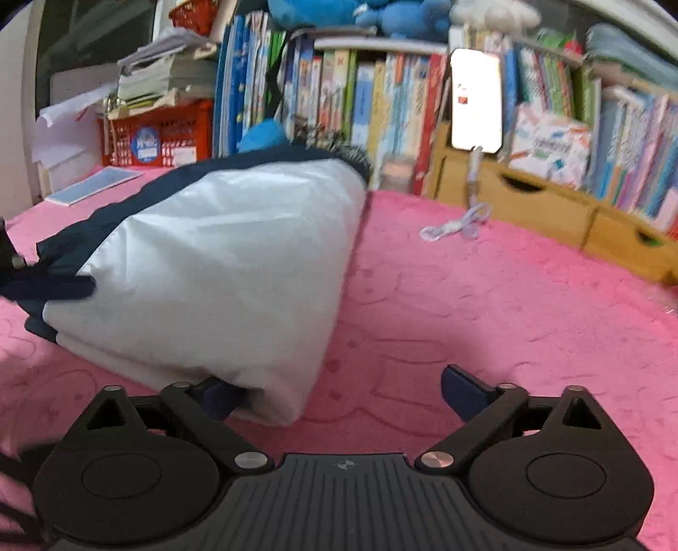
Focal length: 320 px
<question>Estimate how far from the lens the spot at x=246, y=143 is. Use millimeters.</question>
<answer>423 millimeters</answer>
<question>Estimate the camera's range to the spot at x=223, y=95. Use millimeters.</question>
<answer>412 millimeters</answer>
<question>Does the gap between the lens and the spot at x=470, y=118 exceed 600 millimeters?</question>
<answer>no</answer>
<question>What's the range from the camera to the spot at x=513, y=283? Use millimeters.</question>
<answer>276 millimeters</answer>
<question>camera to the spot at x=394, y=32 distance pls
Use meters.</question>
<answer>0.345 meters</answer>
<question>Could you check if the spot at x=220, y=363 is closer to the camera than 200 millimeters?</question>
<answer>yes</answer>
